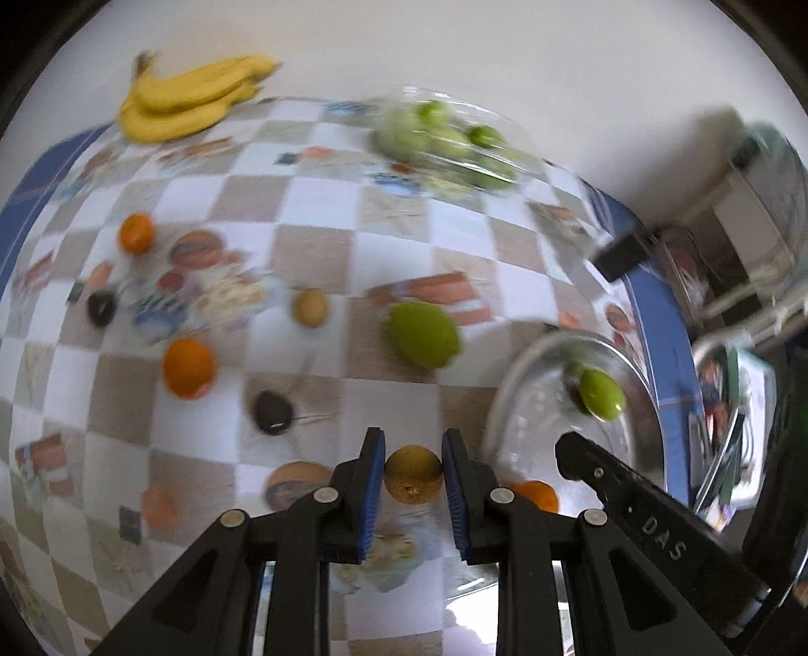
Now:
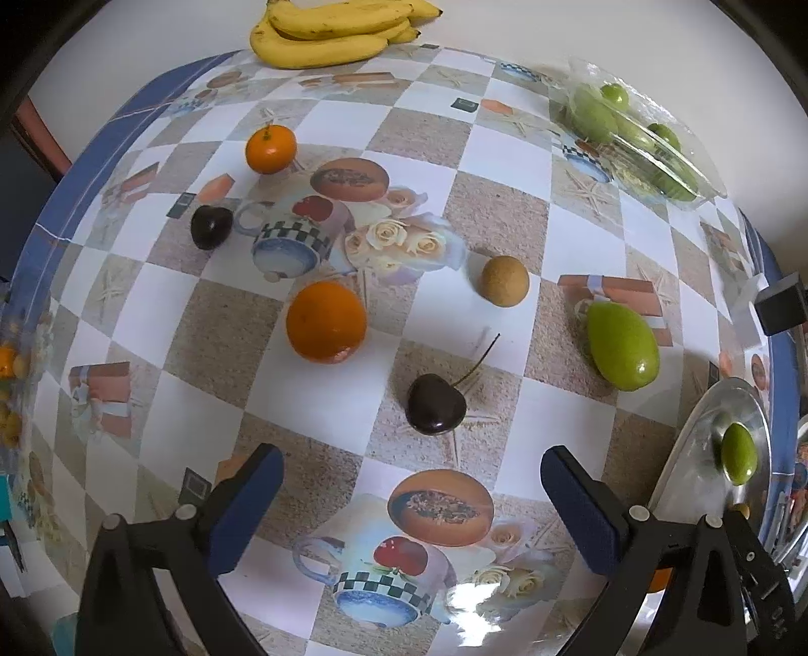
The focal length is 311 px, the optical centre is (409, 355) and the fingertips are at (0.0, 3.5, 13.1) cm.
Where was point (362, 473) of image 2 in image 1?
[238, 477]
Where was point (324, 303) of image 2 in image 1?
[183, 355]
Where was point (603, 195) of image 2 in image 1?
[412, 209]
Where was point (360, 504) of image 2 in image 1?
[244, 501]
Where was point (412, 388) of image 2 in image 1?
[256, 404]
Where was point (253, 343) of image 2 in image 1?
[145, 396]
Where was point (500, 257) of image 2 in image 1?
[310, 290]
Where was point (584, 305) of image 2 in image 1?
[390, 308]
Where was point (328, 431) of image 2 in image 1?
[208, 450]
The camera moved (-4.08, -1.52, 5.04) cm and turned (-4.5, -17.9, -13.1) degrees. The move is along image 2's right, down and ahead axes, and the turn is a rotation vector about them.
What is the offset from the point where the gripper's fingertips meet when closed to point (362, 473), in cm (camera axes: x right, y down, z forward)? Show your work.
Same point in image 1: (238, 477)
Lens distortion: too large to triangulate
Estimated depth ~ 14.1 cm
Right of the camera ~ -2.3 cm
Down from the camera ~ 5.7 cm
From the fingertips = (right, down, depth) - fingertips = (-2.3, 5.7, 14.1) - (0.0, 3.5, 13.1) = (-2.3, 2.2, 1.0) cm
Between the fingers? no
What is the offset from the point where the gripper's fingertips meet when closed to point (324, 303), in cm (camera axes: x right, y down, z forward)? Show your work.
Same point in image 1: (183, 355)
Lens distortion: too large to triangulate
Estimated depth ~ 12.5 cm
Right of the camera ~ -3.6 cm
Down from the camera ~ -2.2 cm
From the fingertips = (right, down, depth) - fingertips = (-3.6, -2.2, 12.5) - (0.0, 3.5, 13.1) = (-3.6, -5.7, -0.6) cm
Between the fingers? no
